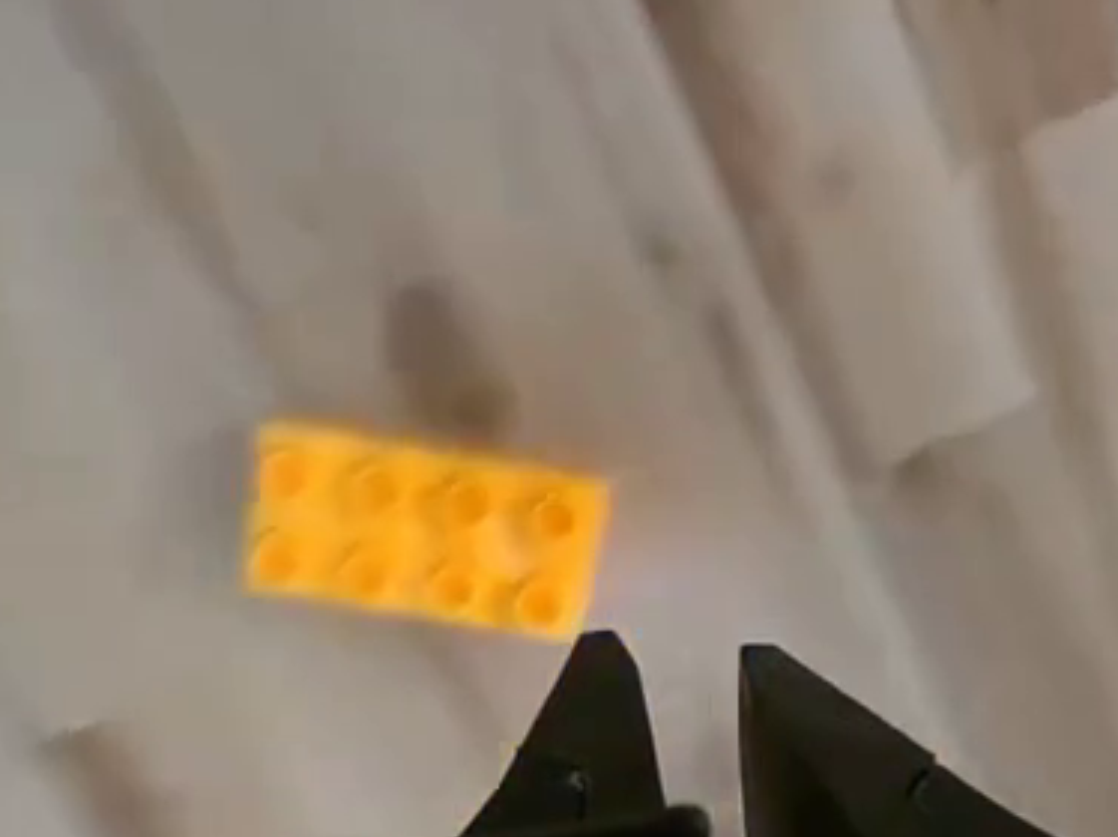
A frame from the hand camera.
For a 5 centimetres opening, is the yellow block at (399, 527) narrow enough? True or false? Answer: True
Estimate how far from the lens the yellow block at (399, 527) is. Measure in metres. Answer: 0.181
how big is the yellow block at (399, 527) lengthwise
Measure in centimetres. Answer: 6.3
